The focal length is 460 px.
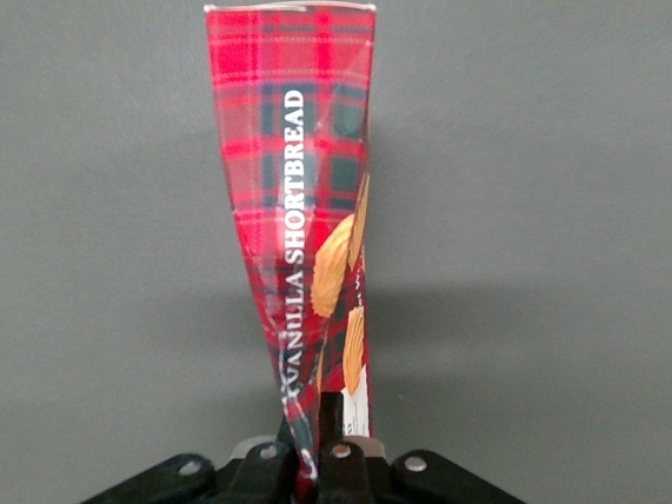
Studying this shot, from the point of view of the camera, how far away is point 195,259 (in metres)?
0.245

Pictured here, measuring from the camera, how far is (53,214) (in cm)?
23.9

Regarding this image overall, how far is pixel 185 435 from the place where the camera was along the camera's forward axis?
260mm

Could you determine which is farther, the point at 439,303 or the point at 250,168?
the point at 439,303

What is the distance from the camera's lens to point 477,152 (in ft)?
0.785

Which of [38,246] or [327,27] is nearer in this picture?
[327,27]

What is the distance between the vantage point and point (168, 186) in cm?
23.9

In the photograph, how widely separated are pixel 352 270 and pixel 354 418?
0.200 ft

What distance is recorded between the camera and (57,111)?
232 millimetres

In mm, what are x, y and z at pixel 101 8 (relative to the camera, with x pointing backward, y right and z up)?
(-226, -113, 117)

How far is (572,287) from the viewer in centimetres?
25.1

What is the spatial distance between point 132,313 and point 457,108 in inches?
8.02

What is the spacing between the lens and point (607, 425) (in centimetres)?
26.4

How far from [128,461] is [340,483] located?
21.5cm

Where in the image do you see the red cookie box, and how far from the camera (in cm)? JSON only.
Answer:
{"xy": [300, 220], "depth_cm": 10.9}

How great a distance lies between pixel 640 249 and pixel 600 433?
112 mm

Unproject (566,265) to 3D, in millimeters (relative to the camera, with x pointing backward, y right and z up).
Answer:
(-249, 128, -8)
